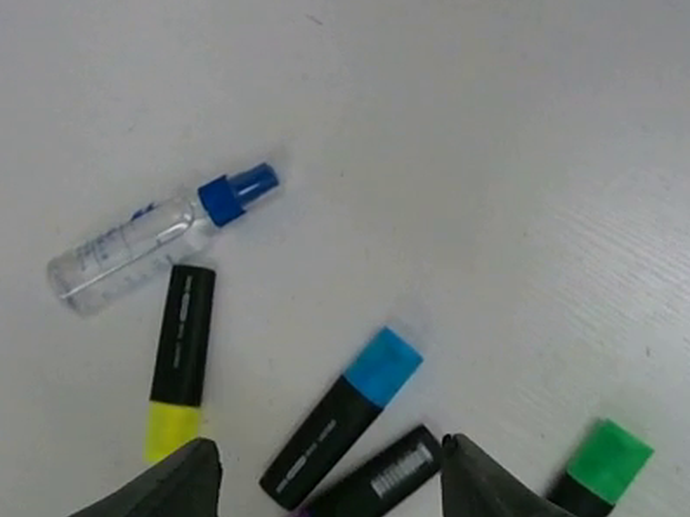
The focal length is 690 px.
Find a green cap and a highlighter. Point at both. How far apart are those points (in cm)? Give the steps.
Green cap: at (611, 457), depth: about 31.2 cm
Highlighter: at (186, 323), depth: about 34.9 cm
Gap in the image plane: about 21.2 cm
Depth gap = 34.9 - 31.2 = 3.7 cm
Straight-line distance = sqrt(gap in the image plane^2 + depth gap^2) = sqrt(21.2^2 + 3.7^2) = 21.5 cm
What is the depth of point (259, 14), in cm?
35.2
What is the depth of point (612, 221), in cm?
32.2
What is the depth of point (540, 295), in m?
0.329
